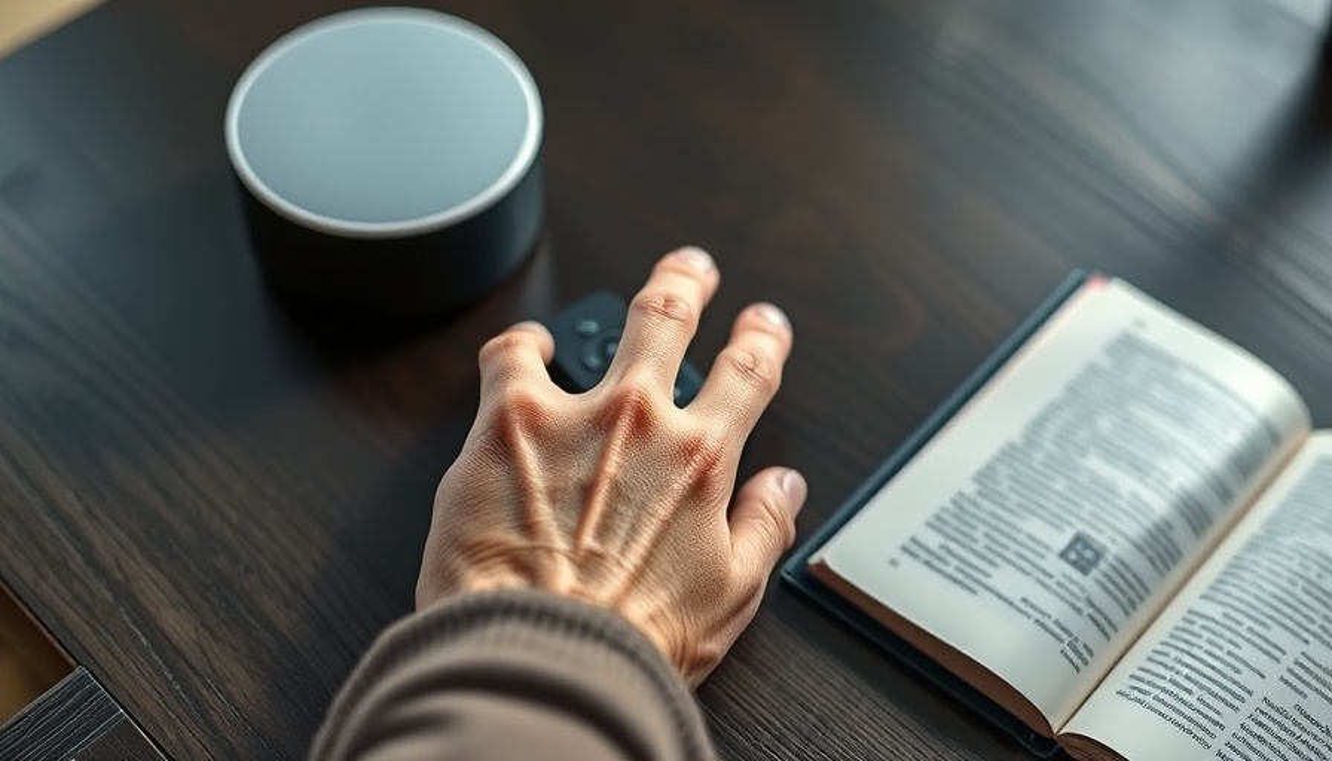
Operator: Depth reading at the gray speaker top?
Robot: Maybe 103.1cm.
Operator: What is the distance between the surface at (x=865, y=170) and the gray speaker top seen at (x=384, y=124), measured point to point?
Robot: I get 23.5cm.
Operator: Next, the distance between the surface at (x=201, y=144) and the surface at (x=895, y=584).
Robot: About 40.2cm, straight-line.
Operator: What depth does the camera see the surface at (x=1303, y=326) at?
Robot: Roughly 105.4cm from the viewpoint.
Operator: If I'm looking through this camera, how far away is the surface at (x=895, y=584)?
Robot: I'd say 95.9cm.
